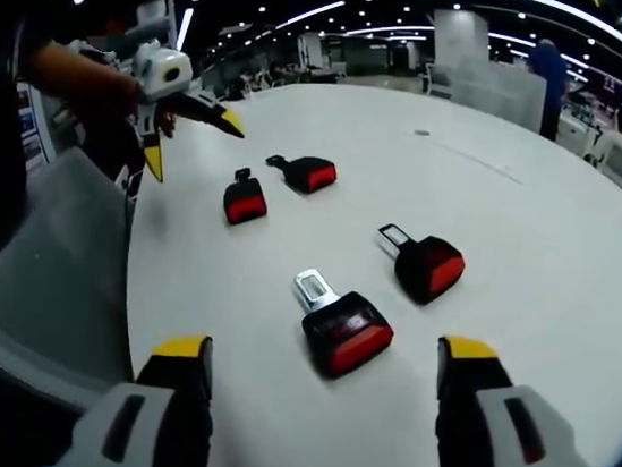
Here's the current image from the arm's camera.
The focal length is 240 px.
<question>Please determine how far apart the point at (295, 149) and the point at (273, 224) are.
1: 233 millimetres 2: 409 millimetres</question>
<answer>1: 233 millimetres</answer>
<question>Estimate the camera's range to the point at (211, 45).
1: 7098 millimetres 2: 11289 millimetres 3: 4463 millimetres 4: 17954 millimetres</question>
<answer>3: 4463 millimetres</answer>
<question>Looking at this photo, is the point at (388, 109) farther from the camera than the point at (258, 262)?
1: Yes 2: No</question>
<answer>1: Yes</answer>
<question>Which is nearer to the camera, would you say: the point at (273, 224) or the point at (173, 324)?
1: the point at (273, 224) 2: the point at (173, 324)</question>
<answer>2: the point at (173, 324)</answer>
